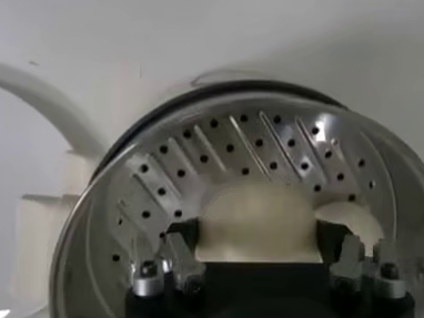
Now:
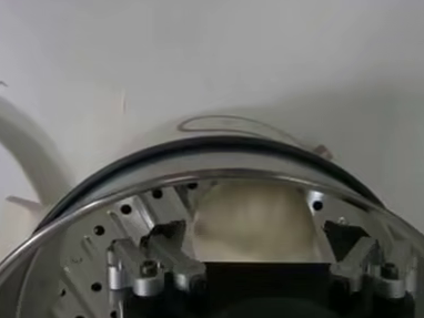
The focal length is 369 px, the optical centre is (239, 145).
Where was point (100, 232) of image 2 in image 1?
[145, 169]
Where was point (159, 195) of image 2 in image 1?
[188, 135]
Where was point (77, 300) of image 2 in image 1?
[132, 226]
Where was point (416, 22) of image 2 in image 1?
out of view
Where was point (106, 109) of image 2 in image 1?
[124, 75]
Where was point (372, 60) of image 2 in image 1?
[352, 9]
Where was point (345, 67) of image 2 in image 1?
[329, 17]
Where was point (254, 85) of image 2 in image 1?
[251, 42]
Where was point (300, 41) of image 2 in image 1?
out of view
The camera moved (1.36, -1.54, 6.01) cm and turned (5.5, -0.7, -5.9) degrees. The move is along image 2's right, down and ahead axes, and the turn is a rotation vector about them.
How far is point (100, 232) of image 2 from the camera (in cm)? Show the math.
In image 1: (145, 169)
Lens distortion: small
Without the rotation = (145, 169) rotated by (-5.5, 0.7, 5.9) degrees = (145, 195)
Shift in x = 145 - 100 = 45 px
Pixels from centre = 145 - 239 = -94 px
Depth = (focal length * move right - pixels from centre * move ahead) / shift = (369 * 1.36 - (-94) * 6.01) / 45 = (501.84 - (-564.94)) / 45 = 1066.78 / 45 = 23.7 cm
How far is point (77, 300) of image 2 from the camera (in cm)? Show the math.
In image 1: (132, 226)
Lens distortion: small
Without the rotation = (132, 226) rotated by (-5.5, 0.7, 5.9) degrees = (125, 252)
Shift in x = 125 - 77 = 48 px
Pixels from centre = 125 - 239 = -114 px
Depth = (focal length * move right - pixels from centre * move ahead) / shift = (369 * 1.36 - (-114) * 6.01) / 48 = (501.84 - (-685.14)) / 48 = 1186.98 / 48 = 24.7 cm
